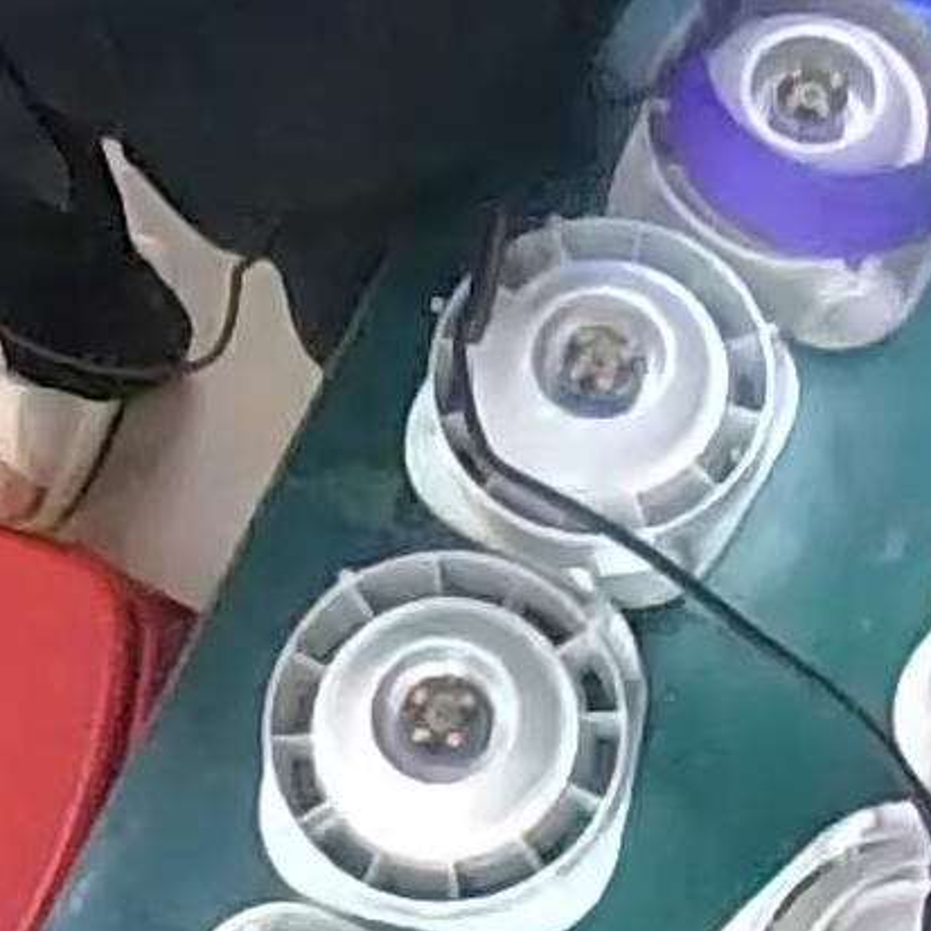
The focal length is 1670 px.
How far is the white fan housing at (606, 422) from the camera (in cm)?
64.4
